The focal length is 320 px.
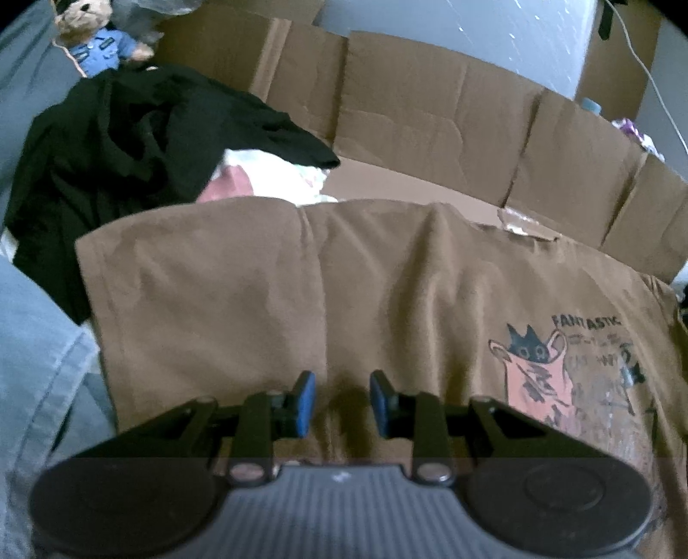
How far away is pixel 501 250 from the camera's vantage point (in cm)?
31.3

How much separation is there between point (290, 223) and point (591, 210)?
49.1 cm

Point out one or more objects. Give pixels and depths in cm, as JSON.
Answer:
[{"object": "T-shirt", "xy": [301, 301], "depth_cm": 21.9}]

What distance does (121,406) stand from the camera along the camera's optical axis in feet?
0.47

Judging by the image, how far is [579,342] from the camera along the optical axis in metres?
0.25

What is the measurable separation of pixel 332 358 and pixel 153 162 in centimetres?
18.0

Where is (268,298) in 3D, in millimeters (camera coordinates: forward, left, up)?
(212, 52, 2)

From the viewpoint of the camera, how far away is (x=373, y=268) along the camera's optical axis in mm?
255

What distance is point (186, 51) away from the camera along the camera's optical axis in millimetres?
376

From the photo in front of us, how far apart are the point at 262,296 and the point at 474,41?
0.47 meters

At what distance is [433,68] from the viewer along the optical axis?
358 millimetres

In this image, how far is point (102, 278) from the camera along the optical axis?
0.545 feet

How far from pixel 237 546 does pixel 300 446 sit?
12.6cm

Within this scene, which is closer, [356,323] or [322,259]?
[356,323]

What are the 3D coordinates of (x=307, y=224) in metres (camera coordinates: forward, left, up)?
(0.268, 0.034, 0.066)

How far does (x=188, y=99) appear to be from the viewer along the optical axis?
0.20m

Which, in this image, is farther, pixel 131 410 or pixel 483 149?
pixel 483 149

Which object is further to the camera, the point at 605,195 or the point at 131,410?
the point at 605,195
